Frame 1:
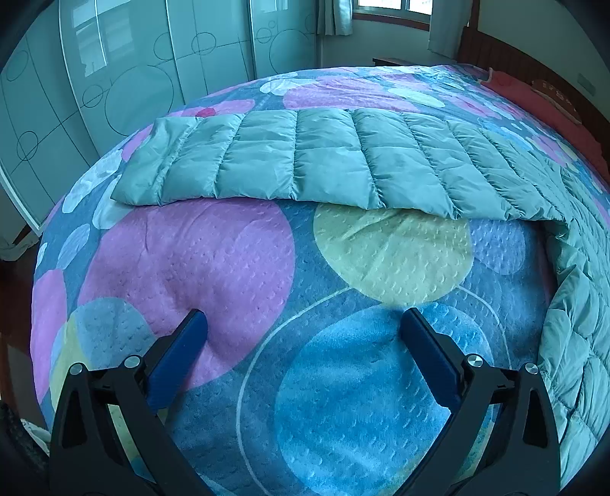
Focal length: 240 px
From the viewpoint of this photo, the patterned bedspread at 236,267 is 5 inches away.
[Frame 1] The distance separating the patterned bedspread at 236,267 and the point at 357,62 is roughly 90 inches.
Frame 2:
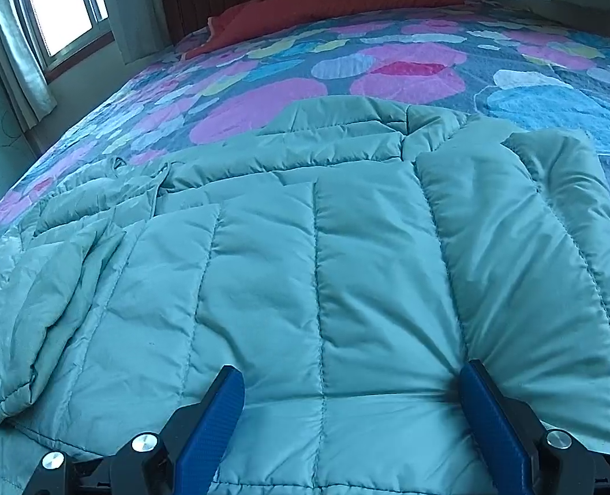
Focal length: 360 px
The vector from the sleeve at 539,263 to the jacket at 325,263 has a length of 3 inches.
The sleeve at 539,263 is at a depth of 4 inches.
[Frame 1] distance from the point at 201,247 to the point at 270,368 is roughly 3 inches
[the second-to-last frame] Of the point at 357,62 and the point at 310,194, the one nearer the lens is the point at 310,194.
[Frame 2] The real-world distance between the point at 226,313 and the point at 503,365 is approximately 4 inches.
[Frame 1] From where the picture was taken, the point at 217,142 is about 7 inches away.
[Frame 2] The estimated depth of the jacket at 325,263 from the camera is 6 inches.
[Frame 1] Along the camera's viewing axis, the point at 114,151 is 9 inches out.
